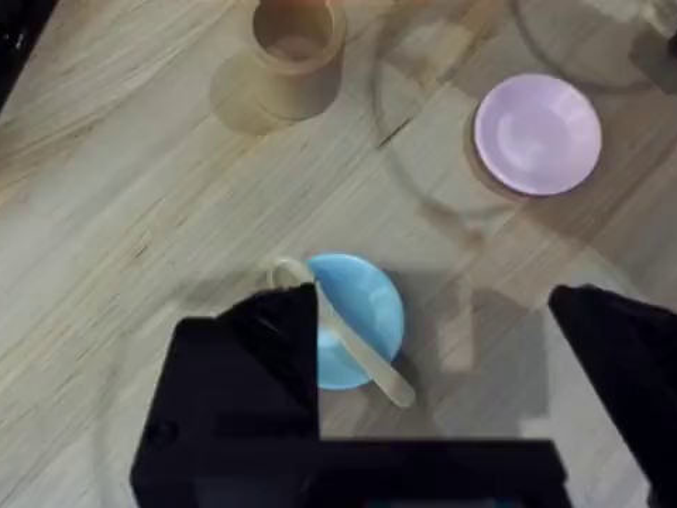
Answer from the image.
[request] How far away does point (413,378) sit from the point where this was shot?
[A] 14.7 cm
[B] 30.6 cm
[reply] [B]
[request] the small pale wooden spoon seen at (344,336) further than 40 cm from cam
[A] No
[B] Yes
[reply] [A]
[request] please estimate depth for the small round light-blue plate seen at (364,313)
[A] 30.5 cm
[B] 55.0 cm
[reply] [A]
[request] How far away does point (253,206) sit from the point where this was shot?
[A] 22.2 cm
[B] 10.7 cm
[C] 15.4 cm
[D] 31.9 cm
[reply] [D]
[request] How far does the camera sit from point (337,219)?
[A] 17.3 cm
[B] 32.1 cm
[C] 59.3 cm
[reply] [B]
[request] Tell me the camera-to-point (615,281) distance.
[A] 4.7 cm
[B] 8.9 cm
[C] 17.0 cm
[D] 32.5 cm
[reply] [D]
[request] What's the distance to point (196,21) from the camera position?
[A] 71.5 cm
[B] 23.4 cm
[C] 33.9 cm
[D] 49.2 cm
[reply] [C]
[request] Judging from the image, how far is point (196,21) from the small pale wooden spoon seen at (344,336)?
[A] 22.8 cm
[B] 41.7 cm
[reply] [A]
